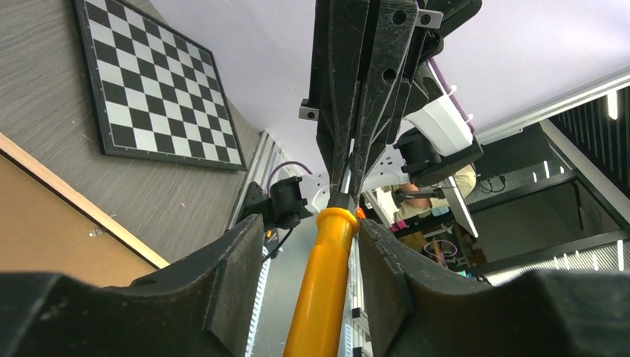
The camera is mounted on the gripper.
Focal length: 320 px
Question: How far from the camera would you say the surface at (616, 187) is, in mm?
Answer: About 3512 mm.

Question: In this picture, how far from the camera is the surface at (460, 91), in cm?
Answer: About 78.4 cm.

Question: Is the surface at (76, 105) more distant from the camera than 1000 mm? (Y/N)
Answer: N.

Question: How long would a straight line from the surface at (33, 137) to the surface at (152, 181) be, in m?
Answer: About 0.158 m.

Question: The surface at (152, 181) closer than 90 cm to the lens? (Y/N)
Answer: Y.

